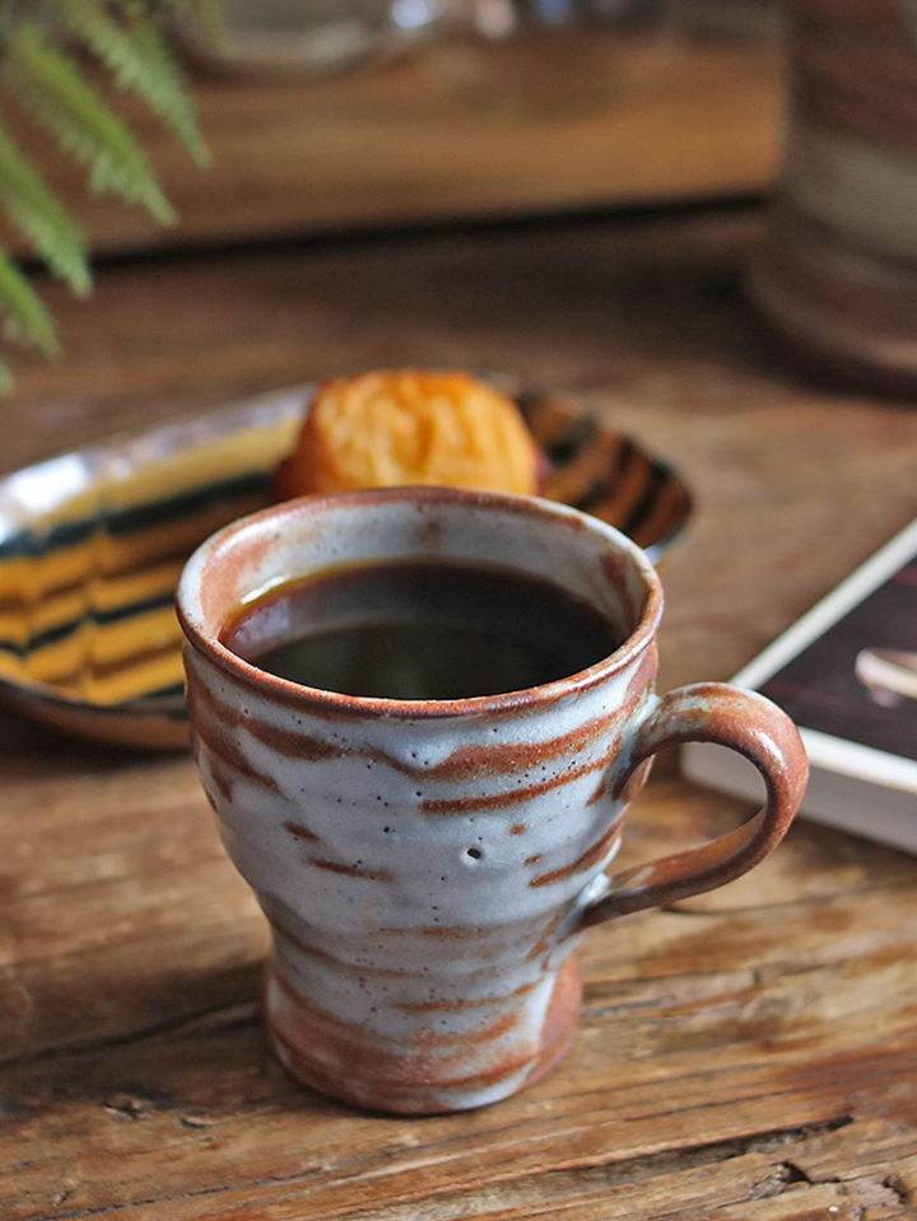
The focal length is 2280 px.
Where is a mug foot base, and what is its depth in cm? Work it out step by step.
Pixel: (414, 1067)
Edges: (274, 1054), (562, 1054)
Apparent span = 562 - 274 = 288 px
True span ≈ 5.2 cm
Distance = focal length × true span / apparent span = 2280 × 5.2 / 288 = 41.2 cm
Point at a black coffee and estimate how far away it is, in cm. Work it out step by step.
Pixel: (422, 630)
Edges: (227, 630), (617, 638)
Apparent span = √((617 - 227)² + (638 - 630)²) = 390 px
True span ≈ 7.2 cm
Distance = focal length × true span / apparent span = 2280 × 7.2 / 390 = 42.1 cm
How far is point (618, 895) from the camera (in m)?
0.402
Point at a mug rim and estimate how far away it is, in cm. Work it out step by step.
Pixel: (386, 703)
Edges: (176, 607), (661, 604)
Apparent span = √((661 - 176)² + (607 - 604)²) = 485 px
True span ≈ 8.1 cm
Distance = focal length × true span / apparent span = 2280 × 8.1 / 485 = 38.1 cm
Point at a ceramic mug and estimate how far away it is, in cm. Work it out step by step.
Pixel: (448, 804)
Edges: (433, 1109), (459, 493)
Apparent span = √((459 - 433)² + (1109 - 493)²) = 617 px
True span ≈ 10.4 cm
Distance = focal length × true span / apparent span = 2280 × 10.4 / 617 = 38.4 cm
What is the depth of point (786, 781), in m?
0.381
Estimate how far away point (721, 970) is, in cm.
44.6
